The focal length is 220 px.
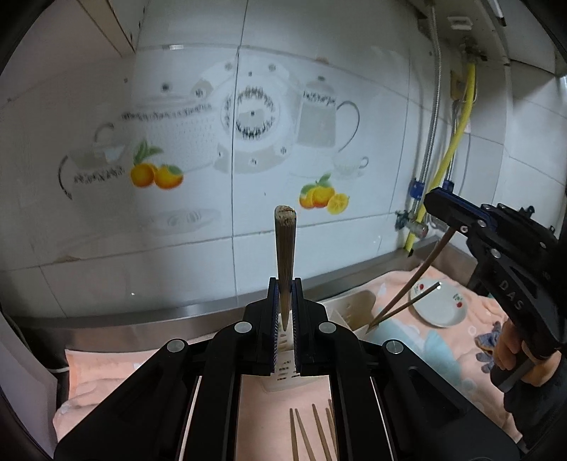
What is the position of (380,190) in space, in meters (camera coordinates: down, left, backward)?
(-0.076, -0.184, -0.391)

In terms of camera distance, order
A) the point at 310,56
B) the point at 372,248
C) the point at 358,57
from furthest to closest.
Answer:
the point at 372,248 > the point at 358,57 > the point at 310,56

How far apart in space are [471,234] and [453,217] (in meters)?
0.018

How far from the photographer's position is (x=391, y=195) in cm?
41.4

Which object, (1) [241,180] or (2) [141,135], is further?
(1) [241,180]

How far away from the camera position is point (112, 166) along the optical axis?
183mm

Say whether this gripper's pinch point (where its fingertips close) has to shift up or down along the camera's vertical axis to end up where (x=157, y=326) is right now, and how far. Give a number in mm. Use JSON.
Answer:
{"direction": "down", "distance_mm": 113}

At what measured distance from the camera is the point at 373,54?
0.834 feet

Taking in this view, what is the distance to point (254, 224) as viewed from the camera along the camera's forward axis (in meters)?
0.303

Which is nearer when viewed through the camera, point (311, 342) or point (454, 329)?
point (311, 342)

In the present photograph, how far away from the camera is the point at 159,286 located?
0.274 metres

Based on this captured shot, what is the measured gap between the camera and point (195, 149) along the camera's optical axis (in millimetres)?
224

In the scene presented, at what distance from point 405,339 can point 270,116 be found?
50.1 cm

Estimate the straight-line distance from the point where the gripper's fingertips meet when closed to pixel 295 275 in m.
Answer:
0.260

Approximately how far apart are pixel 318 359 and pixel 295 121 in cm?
27.0

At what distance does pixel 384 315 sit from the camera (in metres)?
0.310

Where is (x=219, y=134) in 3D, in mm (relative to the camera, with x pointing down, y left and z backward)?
(-110, 77, -228)

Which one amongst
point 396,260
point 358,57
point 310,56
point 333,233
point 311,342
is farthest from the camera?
point 396,260

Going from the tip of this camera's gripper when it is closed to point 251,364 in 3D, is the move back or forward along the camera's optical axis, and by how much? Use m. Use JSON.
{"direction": "back", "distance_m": 0.068}

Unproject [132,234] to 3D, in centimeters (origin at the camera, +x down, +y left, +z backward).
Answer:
(0.6, 19.3, -22.7)

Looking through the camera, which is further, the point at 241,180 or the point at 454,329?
the point at 454,329

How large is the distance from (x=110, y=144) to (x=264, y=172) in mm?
199

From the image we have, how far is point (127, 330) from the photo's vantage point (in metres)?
0.244

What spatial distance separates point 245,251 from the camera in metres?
0.317

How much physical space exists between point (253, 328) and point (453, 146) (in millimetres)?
516

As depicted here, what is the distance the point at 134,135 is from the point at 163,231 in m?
0.125

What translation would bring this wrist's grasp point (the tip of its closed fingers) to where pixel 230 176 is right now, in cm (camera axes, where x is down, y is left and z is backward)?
(-9.9, 6.8, -12.7)
